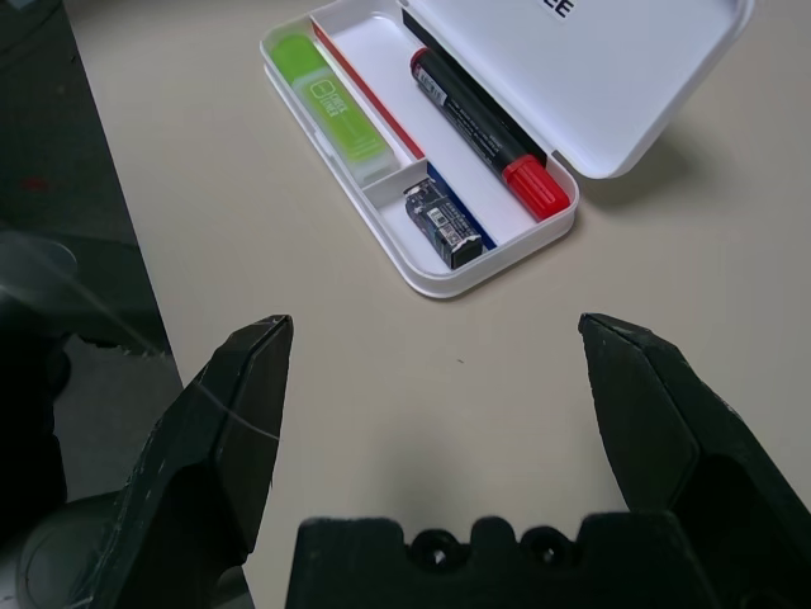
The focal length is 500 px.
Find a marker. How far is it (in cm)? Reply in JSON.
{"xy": [511, 161], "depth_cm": 22.3}
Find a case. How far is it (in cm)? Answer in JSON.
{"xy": [592, 75], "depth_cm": 20.5}
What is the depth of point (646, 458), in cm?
9.0
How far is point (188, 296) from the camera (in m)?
0.22
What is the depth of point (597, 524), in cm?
6.2
